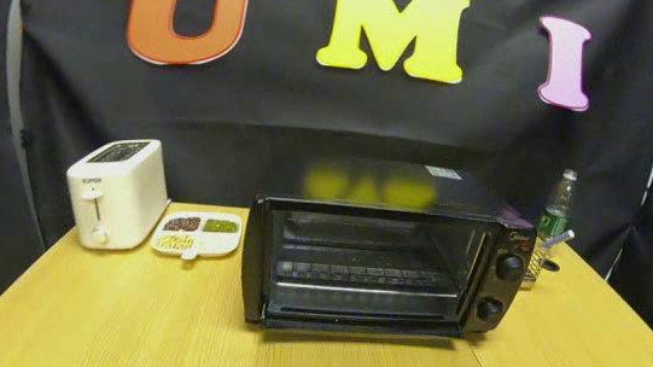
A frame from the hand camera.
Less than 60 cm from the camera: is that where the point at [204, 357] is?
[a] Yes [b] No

a

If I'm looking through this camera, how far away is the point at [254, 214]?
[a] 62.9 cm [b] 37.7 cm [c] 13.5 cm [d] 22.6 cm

b

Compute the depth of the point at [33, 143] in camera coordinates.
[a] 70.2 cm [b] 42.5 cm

a

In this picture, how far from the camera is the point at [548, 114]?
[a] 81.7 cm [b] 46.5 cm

a

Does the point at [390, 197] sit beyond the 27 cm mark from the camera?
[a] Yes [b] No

a

